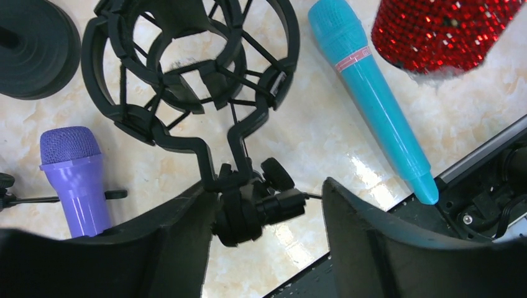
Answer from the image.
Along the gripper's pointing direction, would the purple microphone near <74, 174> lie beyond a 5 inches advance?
Nope.

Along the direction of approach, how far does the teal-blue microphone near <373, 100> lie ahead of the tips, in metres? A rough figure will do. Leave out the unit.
0.13

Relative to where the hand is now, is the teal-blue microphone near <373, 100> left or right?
right

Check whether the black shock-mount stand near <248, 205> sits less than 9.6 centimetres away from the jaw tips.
Yep.

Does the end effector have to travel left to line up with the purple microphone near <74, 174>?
Yep.

